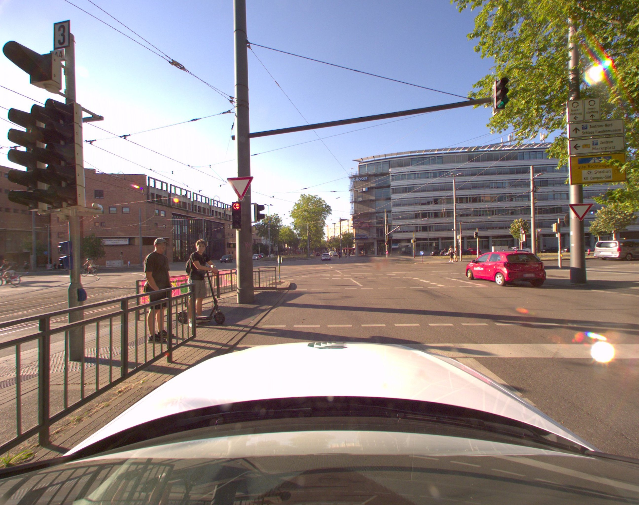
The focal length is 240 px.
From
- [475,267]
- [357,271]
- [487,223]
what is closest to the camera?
[475,267]

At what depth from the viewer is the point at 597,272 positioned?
13.1 meters

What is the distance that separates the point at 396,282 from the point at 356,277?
3003 mm

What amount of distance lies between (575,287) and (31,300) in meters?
22.0

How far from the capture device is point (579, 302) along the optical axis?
685 cm

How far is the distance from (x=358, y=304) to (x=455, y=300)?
305 cm

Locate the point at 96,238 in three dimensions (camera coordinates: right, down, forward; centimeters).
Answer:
(-4975, -276, 5223)

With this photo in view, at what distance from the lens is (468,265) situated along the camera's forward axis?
41.8ft

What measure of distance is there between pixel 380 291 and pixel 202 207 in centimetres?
7662

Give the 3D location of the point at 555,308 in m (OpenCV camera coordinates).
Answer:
(5.97, 1.47, 6.16)

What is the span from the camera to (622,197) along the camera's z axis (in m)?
9.29

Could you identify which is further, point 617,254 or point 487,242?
point 487,242

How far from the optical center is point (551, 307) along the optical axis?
6328 millimetres

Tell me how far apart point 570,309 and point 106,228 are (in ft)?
232

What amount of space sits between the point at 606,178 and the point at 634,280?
4271 millimetres

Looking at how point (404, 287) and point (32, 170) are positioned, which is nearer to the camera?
point (32, 170)

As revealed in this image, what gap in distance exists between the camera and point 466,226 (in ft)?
189

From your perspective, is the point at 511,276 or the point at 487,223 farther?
the point at 487,223

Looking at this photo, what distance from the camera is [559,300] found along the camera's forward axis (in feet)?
23.4

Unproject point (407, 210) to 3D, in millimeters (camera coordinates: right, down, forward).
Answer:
(20797, -9986, 59270)

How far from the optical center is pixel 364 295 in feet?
28.0

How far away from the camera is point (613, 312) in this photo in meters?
5.73

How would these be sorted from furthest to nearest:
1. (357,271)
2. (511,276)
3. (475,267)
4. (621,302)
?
(357,271), (475,267), (511,276), (621,302)
